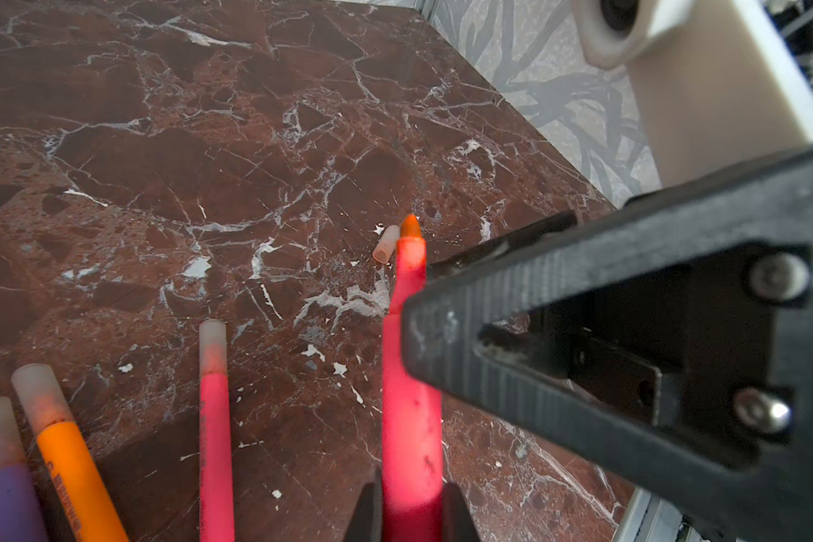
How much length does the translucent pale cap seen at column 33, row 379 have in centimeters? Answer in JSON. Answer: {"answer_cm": 3.4}
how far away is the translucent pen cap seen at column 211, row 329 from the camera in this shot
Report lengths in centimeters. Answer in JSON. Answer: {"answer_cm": 23.3}
